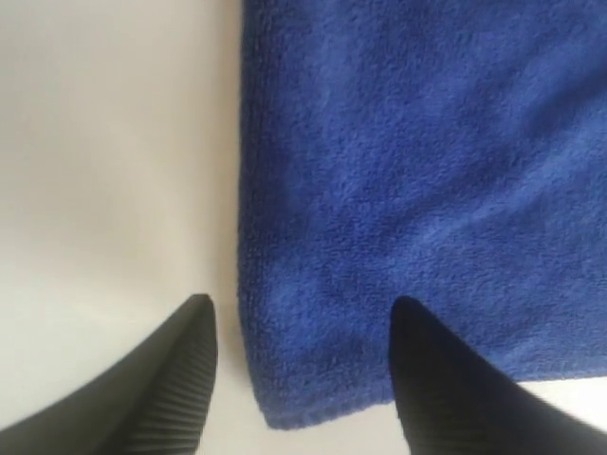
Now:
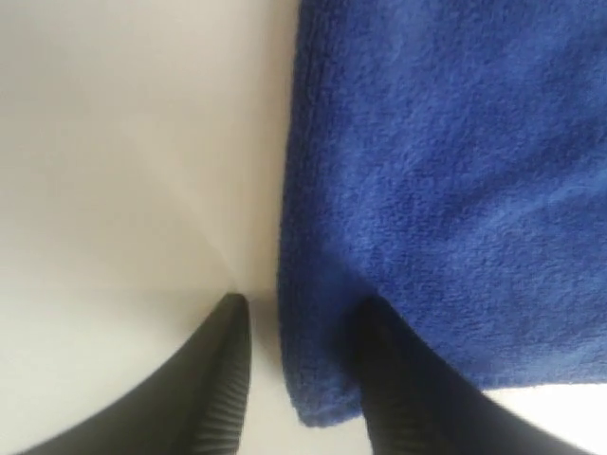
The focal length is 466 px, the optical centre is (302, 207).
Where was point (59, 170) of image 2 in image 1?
[44, 209]
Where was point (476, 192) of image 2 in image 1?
[408, 214]
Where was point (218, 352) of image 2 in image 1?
on the gripper
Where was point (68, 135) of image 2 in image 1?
[52, 178]
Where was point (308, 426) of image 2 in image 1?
[273, 428]
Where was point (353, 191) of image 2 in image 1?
[298, 218]
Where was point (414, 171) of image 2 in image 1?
[352, 197]
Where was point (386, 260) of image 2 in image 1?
[334, 276]
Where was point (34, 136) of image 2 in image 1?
[22, 181]
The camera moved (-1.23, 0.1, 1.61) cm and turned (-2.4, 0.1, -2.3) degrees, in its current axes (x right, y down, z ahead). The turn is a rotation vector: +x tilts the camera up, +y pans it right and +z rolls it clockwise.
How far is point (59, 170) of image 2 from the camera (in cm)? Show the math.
Match in image 1: (44, 209)
Lens distortion: small
With the camera's turn undone = (44, 209) rotated by (2.4, -0.1, 2.3) degrees = (43, 179)
Parallax in x = 43 - 59 = -16 px
Pixels from centre = 43 - 302 = -259 px
Depth = (focal length * move right - pixels from centre * move ahead) / parallax = (466 * (-1.23) - (-259) * 1.61) / (-16) = (-573.18 - (-416.99)) / (-16) = -156.19 / (-16) = 9.8 cm
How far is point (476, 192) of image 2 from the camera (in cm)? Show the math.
Match in image 1: (408, 214)
Lens distortion: small
With the camera's turn undone = (408, 214) rotated by (2.4, -0.1, 2.3) degrees = (407, 199)
Parallax in x = 407 - 476 = -69 px
Pixels from centre = 407 - 302 = 105 px
Depth = (focal length * move right - pixels from centre * move ahead) / parallax = (466 * (-1.23) - 105 * 1.61) / (-69) = (-573.18 - 169.05) / (-69) = -742.23 / (-69) = 10.8 cm
